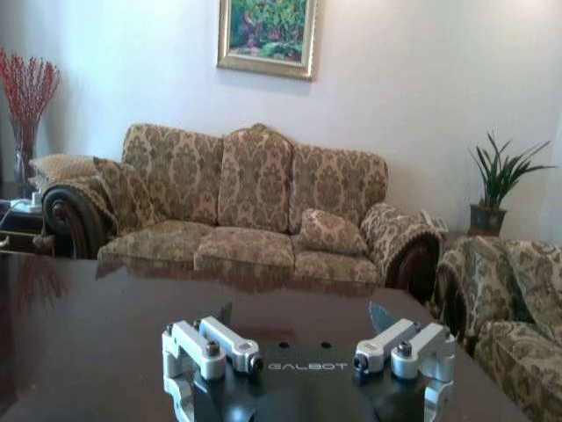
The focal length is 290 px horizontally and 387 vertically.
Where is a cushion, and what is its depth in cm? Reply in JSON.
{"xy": [258, 154], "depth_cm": 219.8}
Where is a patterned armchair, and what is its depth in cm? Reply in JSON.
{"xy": [229, 197], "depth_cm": 218.1}
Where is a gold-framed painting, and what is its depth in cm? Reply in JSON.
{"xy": [266, 35], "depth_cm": 235.5}
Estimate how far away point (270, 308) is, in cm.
102.0
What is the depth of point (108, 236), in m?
1.663
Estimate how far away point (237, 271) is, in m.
1.580
